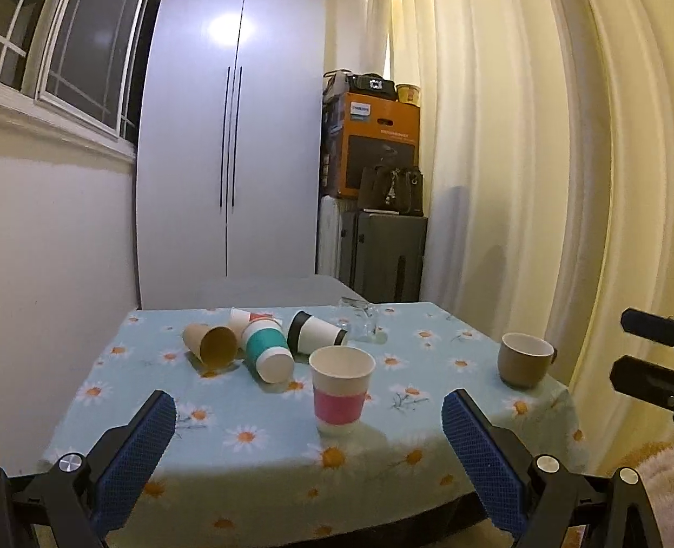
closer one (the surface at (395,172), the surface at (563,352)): the surface at (563,352)
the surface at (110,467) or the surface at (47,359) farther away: the surface at (47,359)
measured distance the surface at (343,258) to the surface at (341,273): 0.07 meters
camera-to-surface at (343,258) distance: 1.66 meters
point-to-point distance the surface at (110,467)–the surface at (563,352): 1.10 meters
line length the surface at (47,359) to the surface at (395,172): 1.51 meters
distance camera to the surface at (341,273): 1.68 meters
